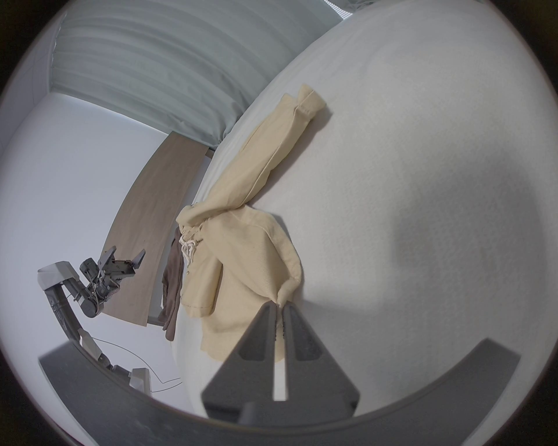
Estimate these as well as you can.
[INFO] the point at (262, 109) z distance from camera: 41.5 cm
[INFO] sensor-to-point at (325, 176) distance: 10.2 cm
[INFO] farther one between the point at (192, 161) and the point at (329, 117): the point at (192, 161)
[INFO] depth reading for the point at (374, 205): 6.8 cm
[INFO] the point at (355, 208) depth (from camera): 7.6 cm
